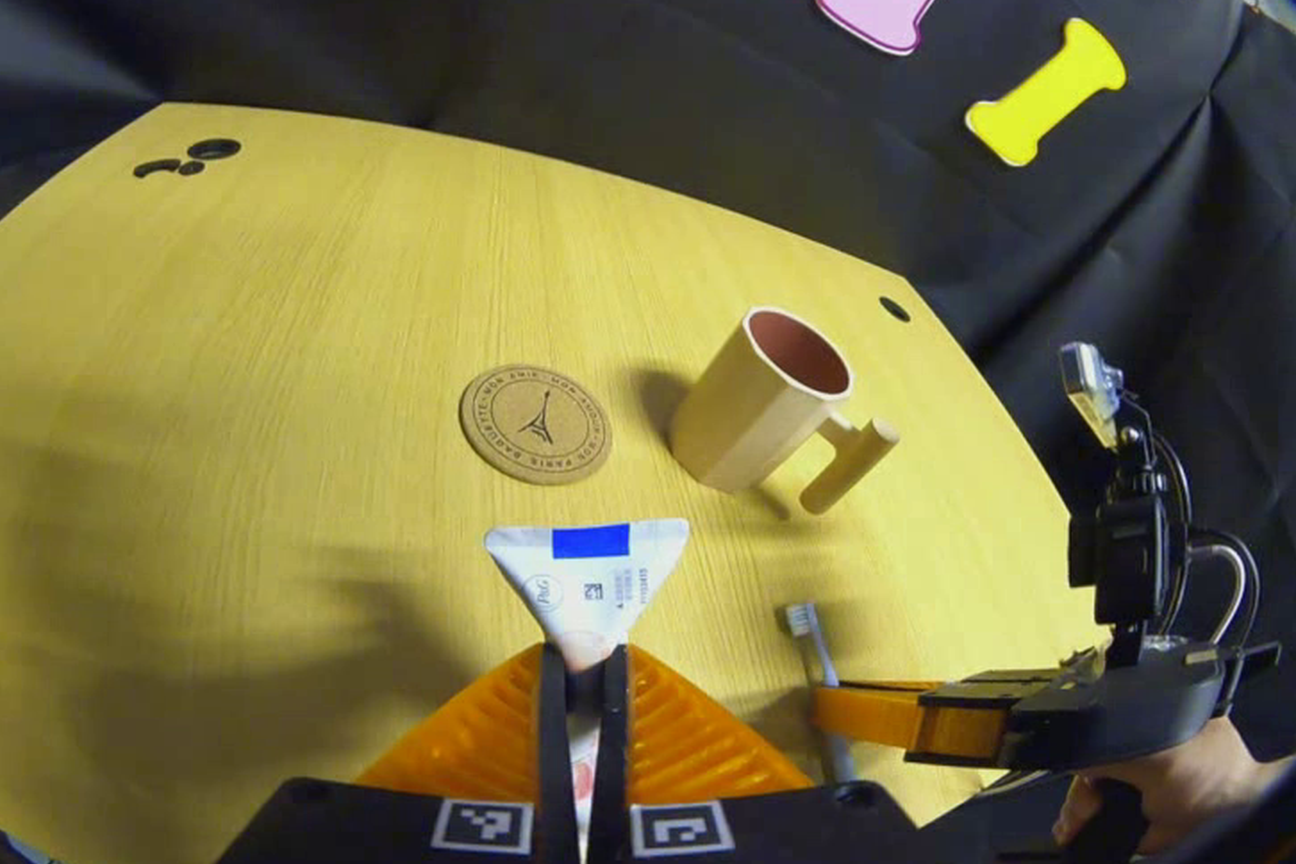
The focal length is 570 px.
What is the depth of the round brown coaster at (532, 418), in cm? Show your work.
Actual span ≈ 9.1 cm
Edges: (465, 390), (604, 459)
Apparent span = √((604 − 465)² + (459 − 390)²) = 155 px
Distance = focal length × actual span / apparent span = 570 × 9.1 / 155 = 33.5 cm
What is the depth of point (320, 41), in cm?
40.3
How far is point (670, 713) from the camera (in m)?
0.102
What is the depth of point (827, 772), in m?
0.221
